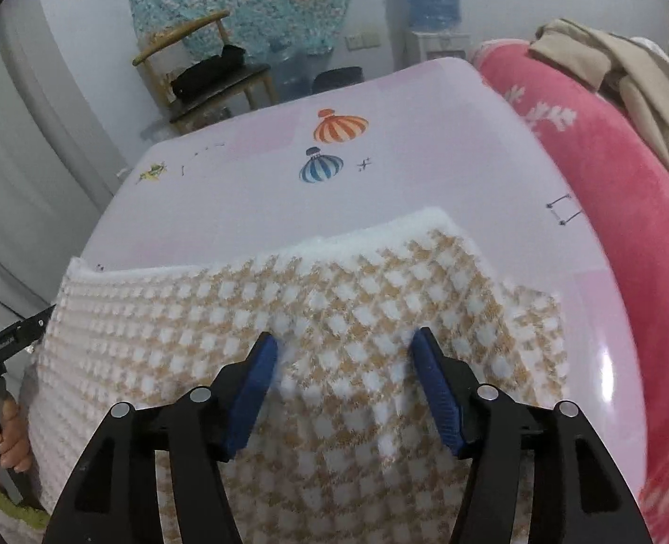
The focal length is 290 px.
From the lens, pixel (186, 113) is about 78.3 centimeters away.
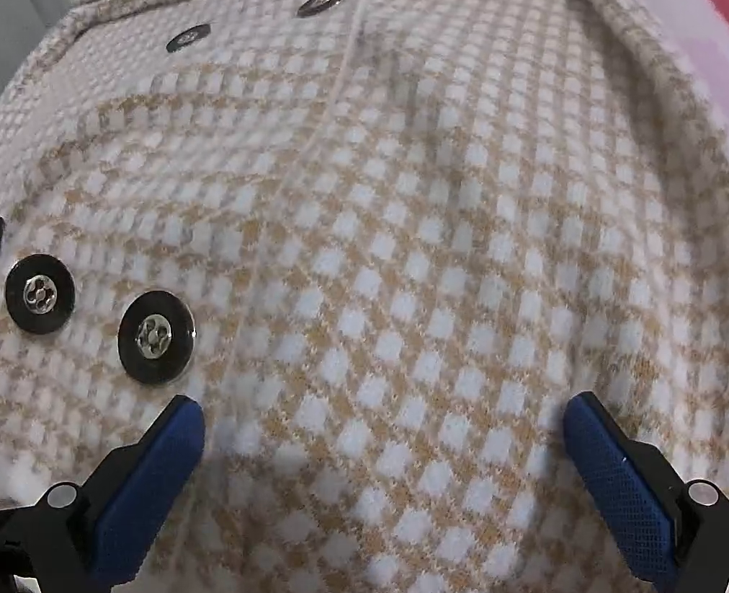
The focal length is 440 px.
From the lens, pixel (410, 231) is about 14.4 centimeters away.
